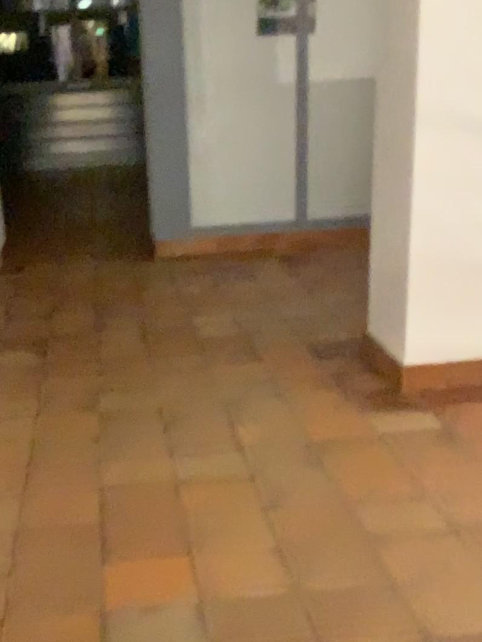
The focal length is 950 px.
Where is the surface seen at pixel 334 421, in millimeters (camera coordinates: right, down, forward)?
(357, 388, 3669)

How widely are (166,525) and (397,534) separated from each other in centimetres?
69

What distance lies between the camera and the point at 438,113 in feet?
12.1

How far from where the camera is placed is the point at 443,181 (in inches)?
147

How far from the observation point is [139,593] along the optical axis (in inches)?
97.2

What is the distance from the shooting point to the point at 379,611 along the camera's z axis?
2383 mm

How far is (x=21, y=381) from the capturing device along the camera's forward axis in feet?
13.8

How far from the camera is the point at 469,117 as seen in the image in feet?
12.1

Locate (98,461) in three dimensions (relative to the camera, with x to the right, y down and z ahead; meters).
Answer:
(-0.50, 0.50, 3.32)

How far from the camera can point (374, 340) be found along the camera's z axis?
4.19 metres

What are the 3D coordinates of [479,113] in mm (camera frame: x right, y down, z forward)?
(883, -767, 3686)

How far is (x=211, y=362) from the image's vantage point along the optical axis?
4401mm

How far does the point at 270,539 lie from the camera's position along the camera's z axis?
276 centimetres
